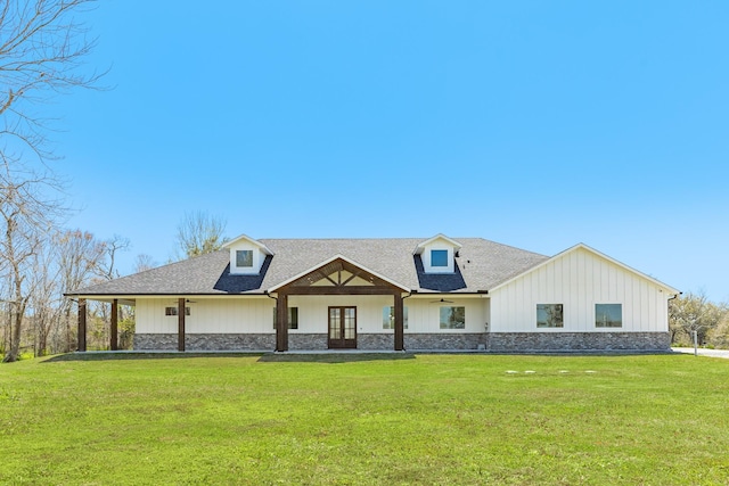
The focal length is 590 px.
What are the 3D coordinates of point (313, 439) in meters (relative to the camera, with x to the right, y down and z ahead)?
(-0.70, 2.74, 8.26)

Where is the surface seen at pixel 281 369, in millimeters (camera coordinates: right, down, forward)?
(-2527, 3869, 18203)

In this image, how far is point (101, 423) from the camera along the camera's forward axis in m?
9.65

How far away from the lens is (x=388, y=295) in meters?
25.0

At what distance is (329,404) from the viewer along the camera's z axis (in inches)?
443

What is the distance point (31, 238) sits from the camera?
1055 centimetres

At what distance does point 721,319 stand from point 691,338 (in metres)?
2.34

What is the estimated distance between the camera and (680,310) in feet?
137

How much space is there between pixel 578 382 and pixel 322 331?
46.7 ft

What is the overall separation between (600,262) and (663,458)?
19102 mm

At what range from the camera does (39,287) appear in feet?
109

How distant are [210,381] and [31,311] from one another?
79.4ft

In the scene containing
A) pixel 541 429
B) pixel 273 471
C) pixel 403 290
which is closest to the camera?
pixel 273 471

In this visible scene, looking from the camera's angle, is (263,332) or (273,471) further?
(263,332)

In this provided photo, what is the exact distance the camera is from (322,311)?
26.8 meters

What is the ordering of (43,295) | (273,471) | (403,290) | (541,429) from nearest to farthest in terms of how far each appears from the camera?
(273,471)
(541,429)
(403,290)
(43,295)

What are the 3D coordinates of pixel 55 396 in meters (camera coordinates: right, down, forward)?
(-6.64, 3.30, 12.77)

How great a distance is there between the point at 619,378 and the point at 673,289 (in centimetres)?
1171

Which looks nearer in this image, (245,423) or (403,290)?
(245,423)

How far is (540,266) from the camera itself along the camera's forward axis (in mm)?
24953

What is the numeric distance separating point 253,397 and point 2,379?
29.8 feet

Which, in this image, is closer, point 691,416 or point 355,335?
point 691,416

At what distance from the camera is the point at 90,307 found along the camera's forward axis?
1676 inches
